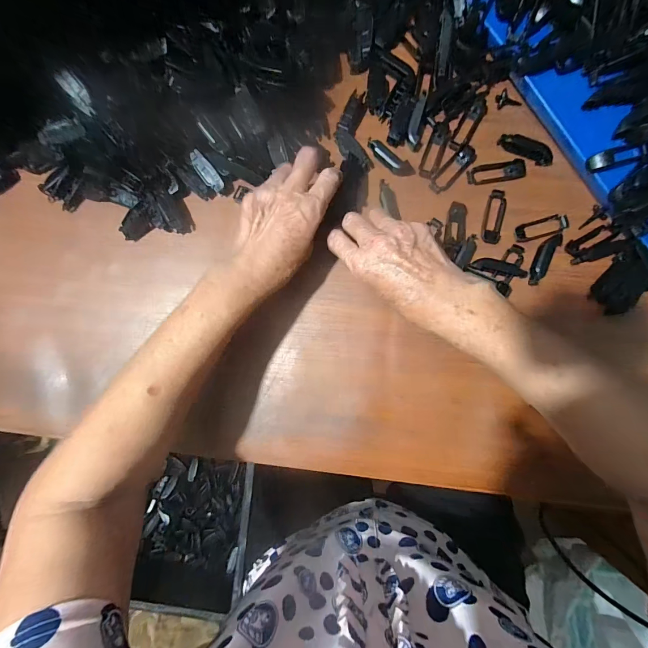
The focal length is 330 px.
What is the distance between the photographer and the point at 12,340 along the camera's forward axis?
1.230 ft

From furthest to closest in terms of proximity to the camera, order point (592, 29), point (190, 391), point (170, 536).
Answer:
1. point (170, 536)
2. point (592, 29)
3. point (190, 391)

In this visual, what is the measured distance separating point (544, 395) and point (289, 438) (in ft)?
0.78

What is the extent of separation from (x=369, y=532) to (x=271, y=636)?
15.0 centimetres

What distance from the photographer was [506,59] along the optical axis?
339mm

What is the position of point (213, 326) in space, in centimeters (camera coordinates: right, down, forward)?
(-9.0, 0.2, 26.4)

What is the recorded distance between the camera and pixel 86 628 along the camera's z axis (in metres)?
0.17

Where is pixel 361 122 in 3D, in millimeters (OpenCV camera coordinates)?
(42, -227, 367)

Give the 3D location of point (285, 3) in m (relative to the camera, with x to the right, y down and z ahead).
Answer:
(-0.040, -0.335, 0.340)

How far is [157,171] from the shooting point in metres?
0.34

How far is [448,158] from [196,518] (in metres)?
0.84

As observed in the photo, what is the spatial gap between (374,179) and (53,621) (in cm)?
41.5

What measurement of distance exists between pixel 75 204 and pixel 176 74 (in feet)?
0.62

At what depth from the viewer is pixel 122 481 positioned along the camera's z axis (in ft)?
0.76

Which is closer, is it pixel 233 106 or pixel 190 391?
pixel 190 391

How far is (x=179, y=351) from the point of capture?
0.25 metres

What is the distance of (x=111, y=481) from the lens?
0.23m

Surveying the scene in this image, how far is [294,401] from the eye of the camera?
35.1 cm

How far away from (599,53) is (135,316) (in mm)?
548

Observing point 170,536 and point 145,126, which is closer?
point 145,126

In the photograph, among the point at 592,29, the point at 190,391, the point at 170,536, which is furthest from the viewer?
the point at 170,536

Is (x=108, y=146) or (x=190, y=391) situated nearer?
(x=190, y=391)

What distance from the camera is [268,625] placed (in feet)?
0.77
